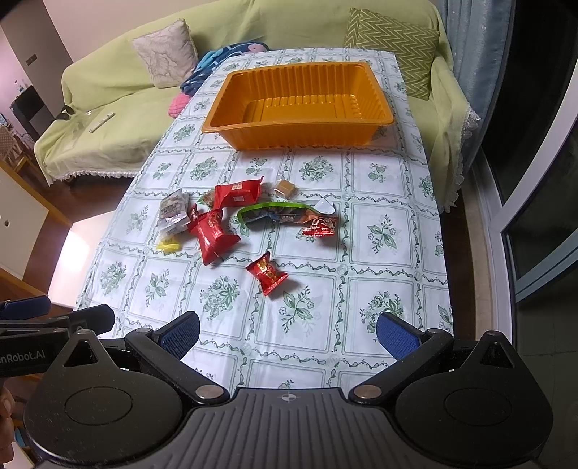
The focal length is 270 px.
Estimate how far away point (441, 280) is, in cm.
28.2
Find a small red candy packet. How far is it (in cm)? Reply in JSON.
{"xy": [244, 192], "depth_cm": 33.1}
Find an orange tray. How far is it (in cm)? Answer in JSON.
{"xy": [316, 103], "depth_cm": 45.6}
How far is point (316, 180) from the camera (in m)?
0.358
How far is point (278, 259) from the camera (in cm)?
30.9
